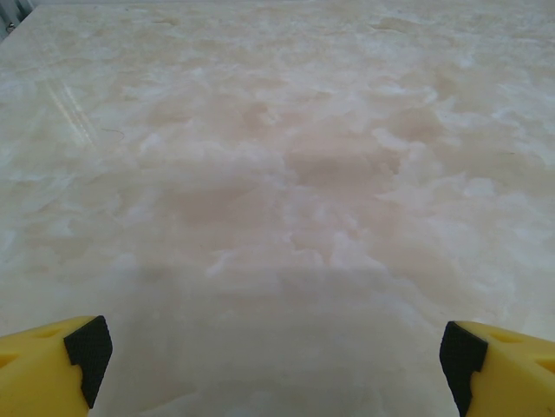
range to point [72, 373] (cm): 8
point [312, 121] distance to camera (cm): 23
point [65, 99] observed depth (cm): 26
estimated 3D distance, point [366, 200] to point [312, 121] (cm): 7
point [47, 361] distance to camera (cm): 7
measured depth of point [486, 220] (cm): 18
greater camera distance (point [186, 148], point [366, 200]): point [186, 148]
